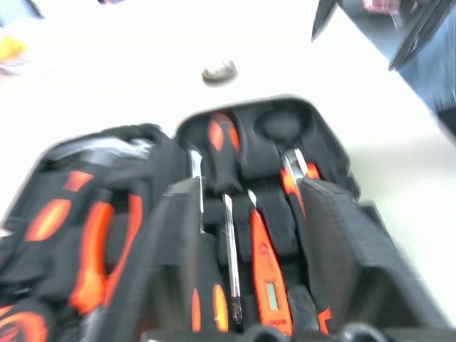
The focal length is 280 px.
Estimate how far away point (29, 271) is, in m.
0.205
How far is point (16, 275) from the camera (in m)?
0.205
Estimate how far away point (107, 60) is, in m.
0.419
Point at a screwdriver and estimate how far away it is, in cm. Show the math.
Position in the image: (268, 279)
Edge pixels: (252, 266), (277, 260)
Apparent size = √((277 − 252)² + (266 − 260)²) = 26 px
True size ≈ 1.7 cm
Distance from the camera = focal length × true size / apparent size = 280 × 1.7 / 26 = 18.3 cm
